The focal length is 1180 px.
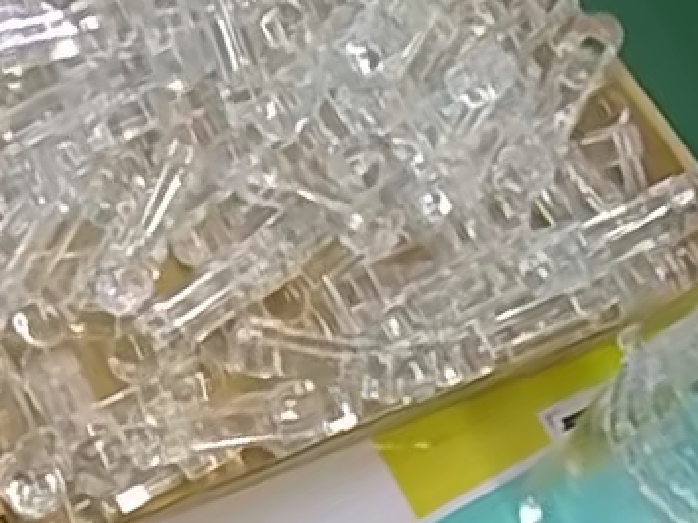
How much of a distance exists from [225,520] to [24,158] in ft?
0.534

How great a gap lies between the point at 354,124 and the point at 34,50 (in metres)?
0.140

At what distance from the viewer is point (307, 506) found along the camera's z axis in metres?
0.453

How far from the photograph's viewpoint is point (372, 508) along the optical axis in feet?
1.501

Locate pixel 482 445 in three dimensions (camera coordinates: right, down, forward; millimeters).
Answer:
(54, 75, 485)

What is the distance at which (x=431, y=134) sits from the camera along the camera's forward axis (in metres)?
0.490

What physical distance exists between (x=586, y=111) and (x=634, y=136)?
0.075ft

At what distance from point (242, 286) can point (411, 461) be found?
0.321ft

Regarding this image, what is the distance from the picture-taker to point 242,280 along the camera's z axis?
0.458 m

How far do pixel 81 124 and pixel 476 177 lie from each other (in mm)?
163

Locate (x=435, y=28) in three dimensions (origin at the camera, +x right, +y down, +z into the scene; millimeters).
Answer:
(37, -102, 529)

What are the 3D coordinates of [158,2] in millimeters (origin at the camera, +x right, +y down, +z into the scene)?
(-86, -116, 527)

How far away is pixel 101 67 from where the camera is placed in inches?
19.33

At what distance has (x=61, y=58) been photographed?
487mm

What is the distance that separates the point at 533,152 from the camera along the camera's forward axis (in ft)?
1.613

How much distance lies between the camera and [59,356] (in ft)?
1.476

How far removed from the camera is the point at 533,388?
499 millimetres

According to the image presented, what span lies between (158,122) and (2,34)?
73 mm
